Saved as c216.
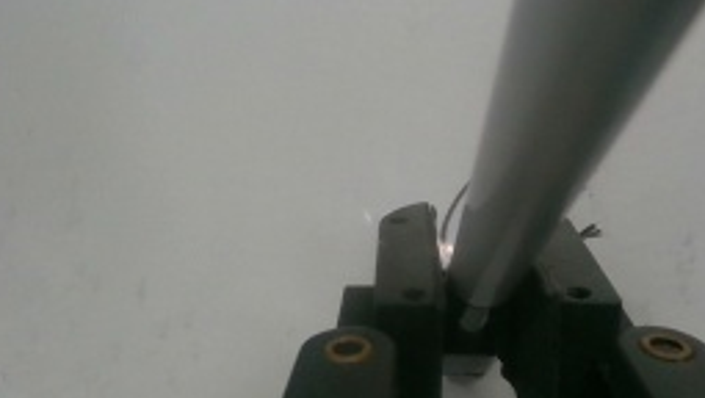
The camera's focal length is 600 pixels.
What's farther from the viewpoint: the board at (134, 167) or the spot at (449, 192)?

Of the board at (134, 167) and the spot at (449, 192), the one sitting further away is the board at (134, 167).

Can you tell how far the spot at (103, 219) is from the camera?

The spot at (103, 219) appears at a camera distance of 185 mm.

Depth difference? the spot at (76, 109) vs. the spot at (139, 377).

Along the viewing axis, the spot at (76, 109) lies beyond the spot at (139, 377) by 55 mm.

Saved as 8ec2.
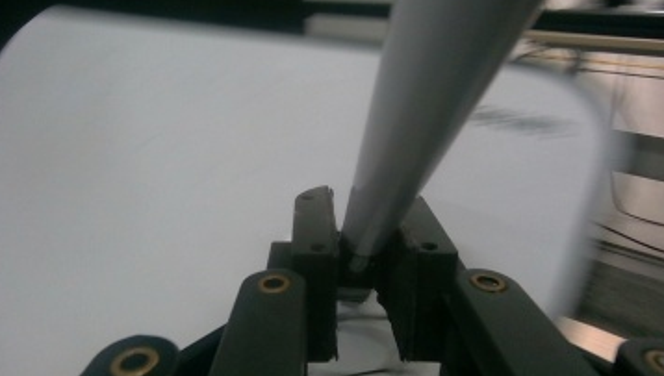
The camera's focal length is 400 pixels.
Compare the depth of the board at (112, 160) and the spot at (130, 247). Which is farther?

As for the board at (112, 160) and the spot at (130, 247), the farther away is the board at (112, 160).

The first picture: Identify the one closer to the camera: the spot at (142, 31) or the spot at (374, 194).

Comparing the spot at (142, 31) and the spot at (374, 194), the smaller distance from the camera belongs to the spot at (374, 194).

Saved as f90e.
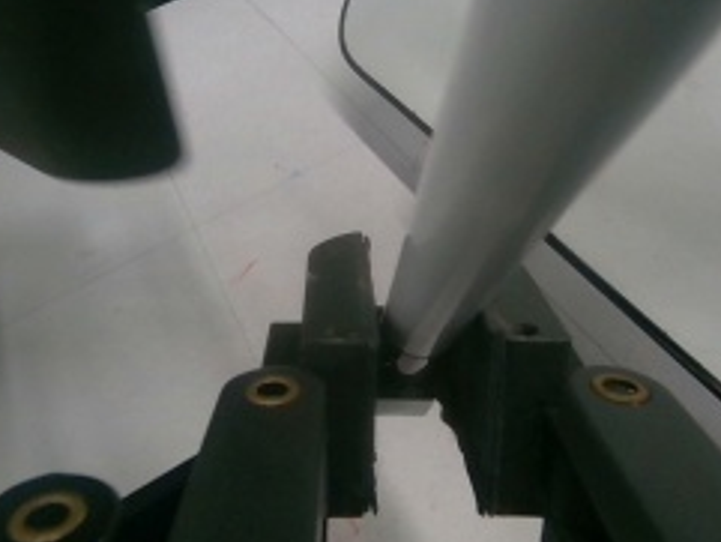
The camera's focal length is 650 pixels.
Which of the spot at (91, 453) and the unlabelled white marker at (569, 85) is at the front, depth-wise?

Between the spot at (91, 453) and the unlabelled white marker at (569, 85), the one that comes first in depth is the unlabelled white marker at (569, 85).

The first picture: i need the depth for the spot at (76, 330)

From where the picture was taken, the spot at (76, 330) is about 173 mm away.

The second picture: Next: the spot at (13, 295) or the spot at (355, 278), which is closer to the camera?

Comparing the spot at (13, 295) and the spot at (355, 278), the smaller distance from the camera belongs to the spot at (355, 278).

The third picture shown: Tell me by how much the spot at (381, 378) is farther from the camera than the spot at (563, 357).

Relative to the spot at (563, 357), the spot at (381, 378) is further back by 22 mm.

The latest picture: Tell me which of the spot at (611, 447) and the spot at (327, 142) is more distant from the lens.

Between the spot at (611, 447) and the spot at (327, 142), the object deeper in the scene is the spot at (327, 142).

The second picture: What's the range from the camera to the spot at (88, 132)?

Along the camera's viewing axis, the spot at (88, 132) is 214 mm out.

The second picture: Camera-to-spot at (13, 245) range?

The spot at (13, 245) is at a depth of 198 mm.

